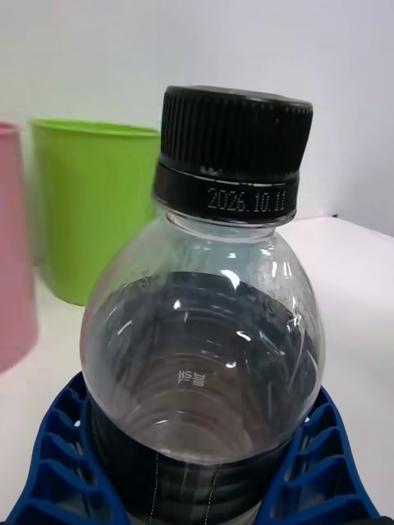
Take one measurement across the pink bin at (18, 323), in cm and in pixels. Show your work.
Physical span ≈ 21.8 cm
Edges: (18, 132), (18, 359)
Span in pixels = 359 - 132 = 227 px
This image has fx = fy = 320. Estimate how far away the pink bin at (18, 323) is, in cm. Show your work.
Depth = focal length * physical span / span in pixels = 320 * 21.8 / 227 = 30.7 cm
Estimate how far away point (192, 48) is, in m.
0.511
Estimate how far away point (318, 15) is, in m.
0.608
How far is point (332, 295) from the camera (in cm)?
52.8
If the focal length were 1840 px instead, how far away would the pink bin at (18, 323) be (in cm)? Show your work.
Depth = focal length * physical span / span in pixels = 1840 * 21.8 / 227 = 176.7 cm
